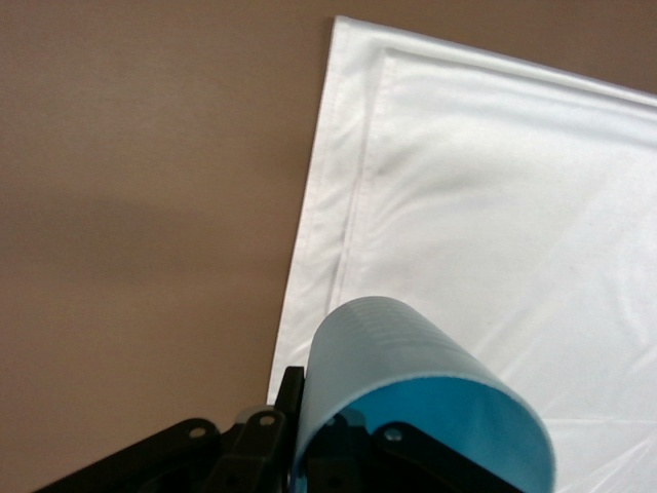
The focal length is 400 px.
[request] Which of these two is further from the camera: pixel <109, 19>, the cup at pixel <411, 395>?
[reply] Pixel <109, 19>
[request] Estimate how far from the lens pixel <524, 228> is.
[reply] 38.5 centimetres
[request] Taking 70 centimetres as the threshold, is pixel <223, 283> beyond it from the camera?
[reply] No
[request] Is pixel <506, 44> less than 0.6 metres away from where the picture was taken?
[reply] Yes
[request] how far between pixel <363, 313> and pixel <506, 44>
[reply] 29.4 centimetres
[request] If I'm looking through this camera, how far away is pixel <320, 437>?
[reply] 11.1 centimetres
